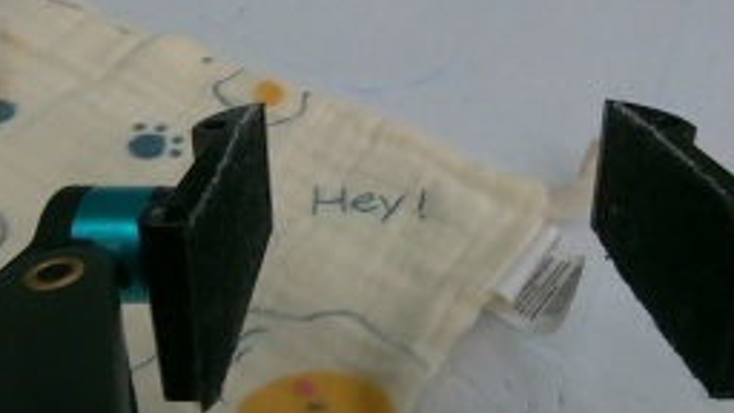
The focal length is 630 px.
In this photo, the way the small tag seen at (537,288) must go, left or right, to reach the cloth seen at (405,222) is left.
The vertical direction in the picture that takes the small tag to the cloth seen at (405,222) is up.
